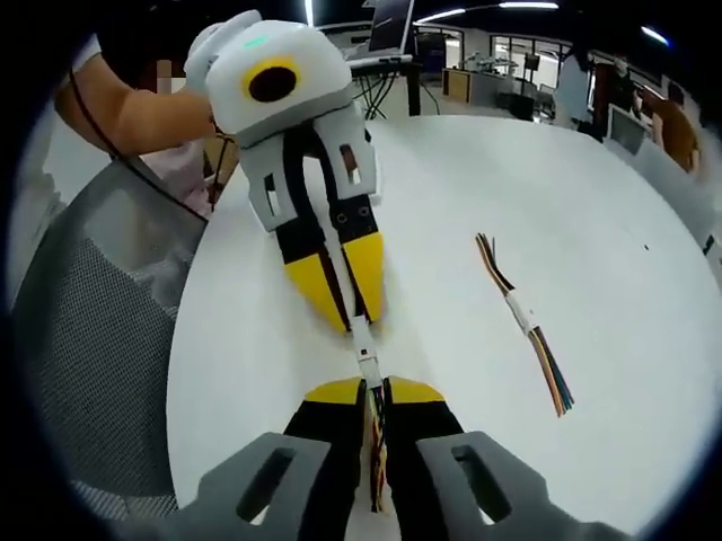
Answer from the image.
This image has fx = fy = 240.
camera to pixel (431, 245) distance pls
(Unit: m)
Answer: 0.194 m
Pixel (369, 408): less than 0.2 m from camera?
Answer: yes
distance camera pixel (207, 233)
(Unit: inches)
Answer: 9.8 in
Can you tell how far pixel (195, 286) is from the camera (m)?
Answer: 0.194 m
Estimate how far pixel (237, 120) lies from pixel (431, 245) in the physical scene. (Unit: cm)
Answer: 16.6 cm
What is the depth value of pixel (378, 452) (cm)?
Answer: 9.6 cm
